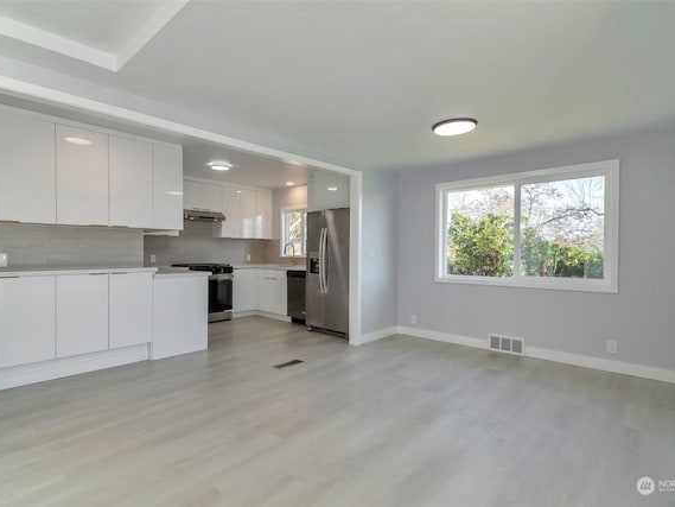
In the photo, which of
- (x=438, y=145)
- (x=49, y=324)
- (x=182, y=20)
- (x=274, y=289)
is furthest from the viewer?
(x=274, y=289)

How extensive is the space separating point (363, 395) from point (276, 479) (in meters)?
1.22

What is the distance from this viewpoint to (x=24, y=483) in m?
1.87

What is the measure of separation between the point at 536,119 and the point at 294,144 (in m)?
2.38

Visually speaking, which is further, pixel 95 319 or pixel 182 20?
pixel 95 319

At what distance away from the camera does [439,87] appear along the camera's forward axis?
2523mm

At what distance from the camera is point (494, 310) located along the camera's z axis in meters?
4.38

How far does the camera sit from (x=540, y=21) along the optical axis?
178cm

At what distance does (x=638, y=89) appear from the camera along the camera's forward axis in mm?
2501

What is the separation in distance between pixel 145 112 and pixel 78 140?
3.66 feet

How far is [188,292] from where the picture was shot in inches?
163

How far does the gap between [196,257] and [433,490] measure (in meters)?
5.72

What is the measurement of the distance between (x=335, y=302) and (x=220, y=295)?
2152mm

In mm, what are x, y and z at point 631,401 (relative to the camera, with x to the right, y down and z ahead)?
(2415, 1217, 2843)

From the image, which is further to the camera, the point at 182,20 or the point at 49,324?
the point at 49,324

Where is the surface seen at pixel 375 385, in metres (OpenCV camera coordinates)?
(0.35, 1.21, 3.23)

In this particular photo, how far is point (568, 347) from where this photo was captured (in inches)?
151

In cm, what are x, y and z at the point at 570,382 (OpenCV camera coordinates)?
(218, 121, 327)

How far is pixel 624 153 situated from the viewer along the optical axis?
3.51 m

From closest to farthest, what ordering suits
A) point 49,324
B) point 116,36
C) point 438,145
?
point 116,36 < point 49,324 < point 438,145

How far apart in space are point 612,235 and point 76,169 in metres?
5.36

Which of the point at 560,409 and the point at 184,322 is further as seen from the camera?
the point at 184,322

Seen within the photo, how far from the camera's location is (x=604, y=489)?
5.92ft
